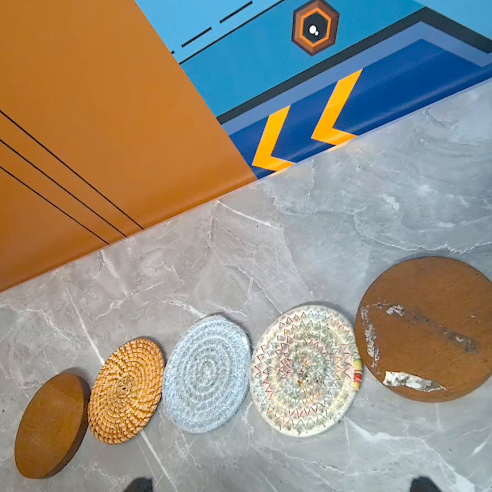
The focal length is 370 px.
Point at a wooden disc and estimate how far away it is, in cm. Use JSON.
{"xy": [431, 314], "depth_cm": 28.1}
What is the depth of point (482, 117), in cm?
35.3
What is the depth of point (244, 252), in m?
0.418
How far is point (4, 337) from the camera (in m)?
0.573
